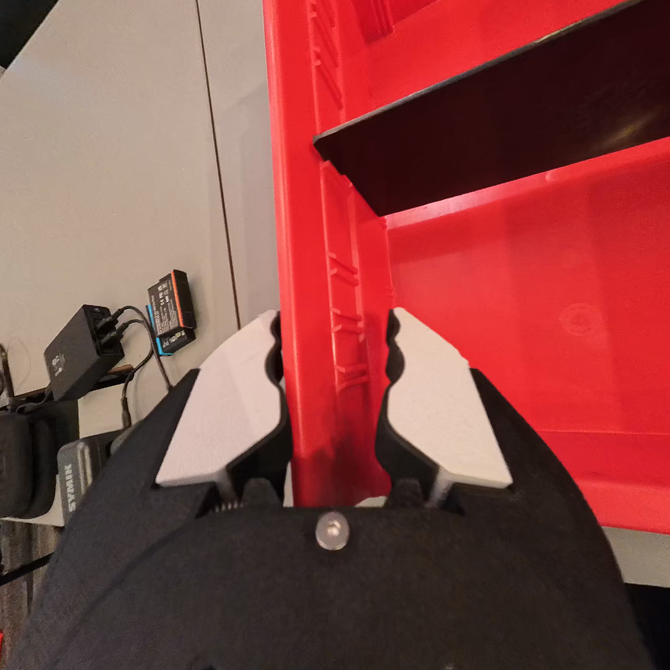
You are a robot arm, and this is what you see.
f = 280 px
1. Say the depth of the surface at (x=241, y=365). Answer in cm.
~9.2 cm.
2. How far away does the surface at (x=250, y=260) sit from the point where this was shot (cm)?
~24.0 cm.
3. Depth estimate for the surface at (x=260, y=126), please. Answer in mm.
~240 mm.
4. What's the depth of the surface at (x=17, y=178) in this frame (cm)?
~44.4 cm.
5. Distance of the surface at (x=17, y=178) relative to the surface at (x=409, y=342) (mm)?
~677 mm.
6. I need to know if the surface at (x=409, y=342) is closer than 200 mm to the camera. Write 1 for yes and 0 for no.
1
